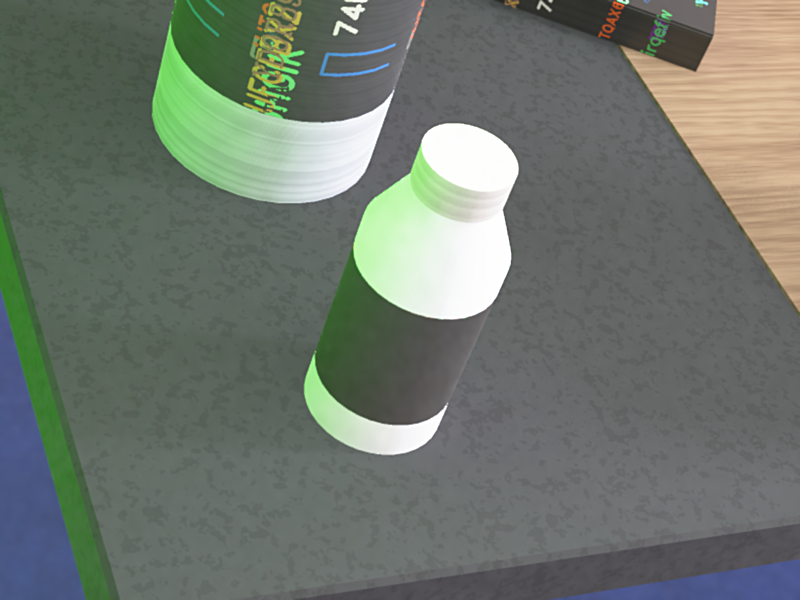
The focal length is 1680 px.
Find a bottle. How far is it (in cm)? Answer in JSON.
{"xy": [414, 294], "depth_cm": 50.9}
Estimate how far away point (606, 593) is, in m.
1.689
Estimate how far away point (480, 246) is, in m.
0.507
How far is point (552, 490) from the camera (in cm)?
56.9
